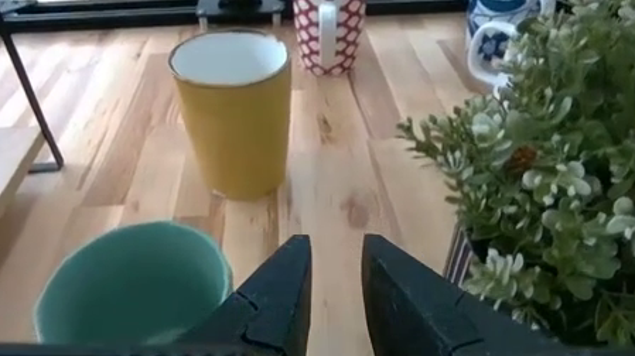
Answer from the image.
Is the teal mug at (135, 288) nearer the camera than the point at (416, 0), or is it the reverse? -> The teal mug at (135, 288).
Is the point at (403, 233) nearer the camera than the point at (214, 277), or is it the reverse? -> The point at (214, 277).
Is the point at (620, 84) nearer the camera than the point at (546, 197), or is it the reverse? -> The point at (546, 197).
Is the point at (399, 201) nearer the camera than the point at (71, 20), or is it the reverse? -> The point at (399, 201).
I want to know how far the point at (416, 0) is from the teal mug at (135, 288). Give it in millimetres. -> 613 mm.
